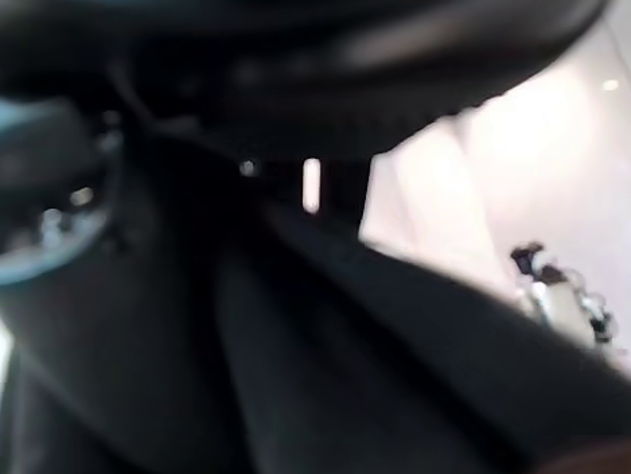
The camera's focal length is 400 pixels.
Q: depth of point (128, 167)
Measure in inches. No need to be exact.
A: 2 inches.
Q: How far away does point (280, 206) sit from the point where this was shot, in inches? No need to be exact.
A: 3 inches.
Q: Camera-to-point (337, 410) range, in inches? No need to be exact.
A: 2 inches.
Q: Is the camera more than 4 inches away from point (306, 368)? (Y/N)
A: N.
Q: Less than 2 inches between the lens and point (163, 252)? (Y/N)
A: N.
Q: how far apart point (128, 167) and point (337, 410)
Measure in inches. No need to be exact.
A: 2 inches.
